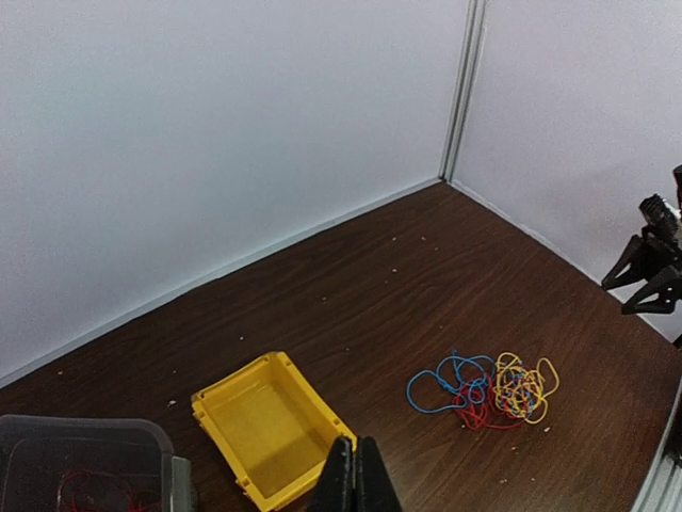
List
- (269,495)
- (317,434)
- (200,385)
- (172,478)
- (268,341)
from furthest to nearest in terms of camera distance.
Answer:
1. (268,341)
2. (200,385)
3. (317,434)
4. (269,495)
5. (172,478)

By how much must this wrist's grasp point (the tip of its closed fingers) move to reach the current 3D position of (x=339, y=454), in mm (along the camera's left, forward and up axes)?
(4, -13, 7)

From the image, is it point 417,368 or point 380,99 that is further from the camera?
point 380,99

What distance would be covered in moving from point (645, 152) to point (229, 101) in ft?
2.366

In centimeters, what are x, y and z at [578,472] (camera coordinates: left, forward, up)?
(-30.3, 35.7, -27.2)

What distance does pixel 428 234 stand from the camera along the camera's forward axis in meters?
0.701

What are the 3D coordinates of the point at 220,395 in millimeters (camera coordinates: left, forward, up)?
(155, 393, -153)

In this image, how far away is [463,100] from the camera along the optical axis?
0.759 m

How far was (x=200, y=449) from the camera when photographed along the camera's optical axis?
0.376 m

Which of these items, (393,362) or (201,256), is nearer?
(393,362)

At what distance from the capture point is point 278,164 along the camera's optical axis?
1.895 ft

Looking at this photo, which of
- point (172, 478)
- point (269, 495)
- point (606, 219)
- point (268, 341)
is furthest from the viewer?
point (606, 219)

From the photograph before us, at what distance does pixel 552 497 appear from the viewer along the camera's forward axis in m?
0.336

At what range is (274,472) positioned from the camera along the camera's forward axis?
14.27 inches

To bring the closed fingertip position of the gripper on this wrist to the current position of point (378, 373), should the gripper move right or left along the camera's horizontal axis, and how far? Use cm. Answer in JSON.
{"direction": "right", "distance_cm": 3.8}

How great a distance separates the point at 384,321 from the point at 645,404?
0.469 m

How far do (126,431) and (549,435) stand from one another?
0.504m

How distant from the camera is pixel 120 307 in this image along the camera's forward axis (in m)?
0.516

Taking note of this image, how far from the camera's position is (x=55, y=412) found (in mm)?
371

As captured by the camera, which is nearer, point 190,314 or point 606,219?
point 190,314

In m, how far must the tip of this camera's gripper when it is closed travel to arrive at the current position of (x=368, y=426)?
0.355

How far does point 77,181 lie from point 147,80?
16.1 centimetres

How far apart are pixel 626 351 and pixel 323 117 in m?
0.678

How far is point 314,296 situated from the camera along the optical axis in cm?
56.8

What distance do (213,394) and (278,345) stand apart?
0.132 metres

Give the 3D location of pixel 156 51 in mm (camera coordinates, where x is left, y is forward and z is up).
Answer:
(240, 346, 266)

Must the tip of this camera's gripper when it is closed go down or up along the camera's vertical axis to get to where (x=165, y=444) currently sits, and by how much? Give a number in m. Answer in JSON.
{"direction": "down", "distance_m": 0.102}
